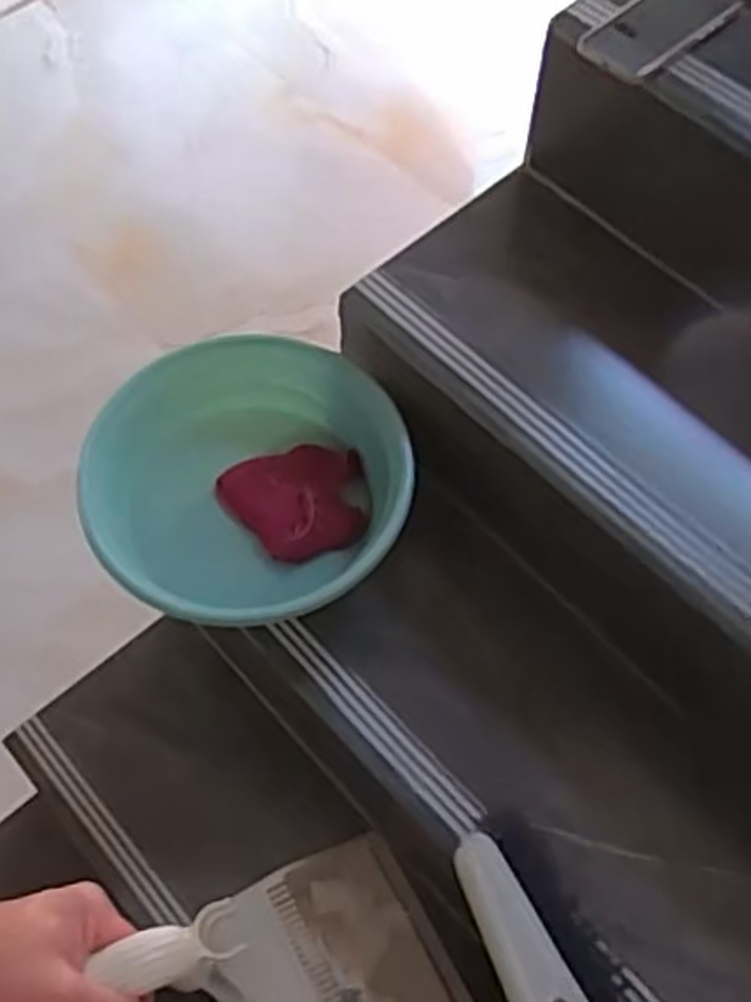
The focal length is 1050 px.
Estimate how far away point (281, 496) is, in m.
1.21
